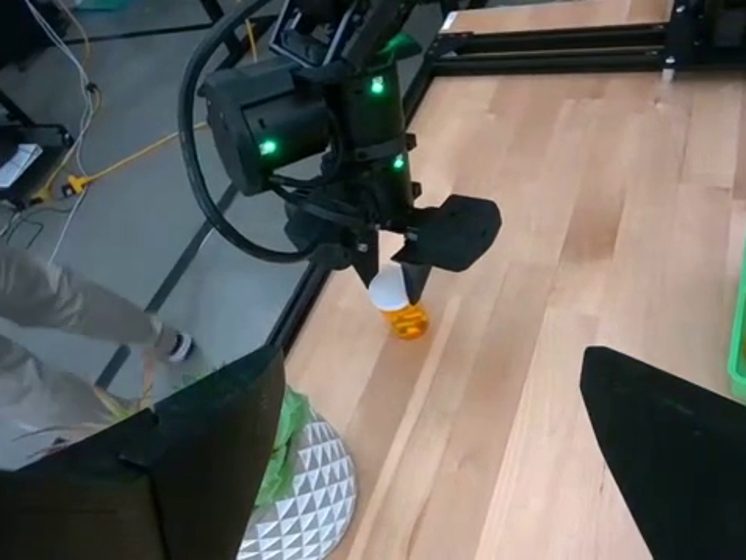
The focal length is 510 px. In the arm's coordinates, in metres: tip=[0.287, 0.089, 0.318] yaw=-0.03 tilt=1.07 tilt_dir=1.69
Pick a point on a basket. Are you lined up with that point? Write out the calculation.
Basket: pixel (740, 332)
Where the gripper would land if lowered vertically: below the picture
Offset right in the picture: about 0.207 m
Offset up in the picture: about 0.168 m
Picture right, in the arm's axes = (cos(yaw), sin(yaw)) = (cos(-0.03), sin(-0.03)) = (1.000, -0.030)
Picture up, in the arm's axes = (-sin(yaw), cos(yaw)) = (0.030, 1.000)
Move = offset right * picture right + offset up * picture up = 0.207 * (1.000, -0.030) + 0.168 * (0.030, 1.000) = (0.212, 0.162) m
Goal = tip + move = (0.287, 0.089) + (0.212, 0.162) = (0.499, 0.251) m
Length of the move = sqrt(0.212^2 + 0.162^2) = 0.267 m
Lined up (within 0.02 m)? 0.267 >= 0.02, so no
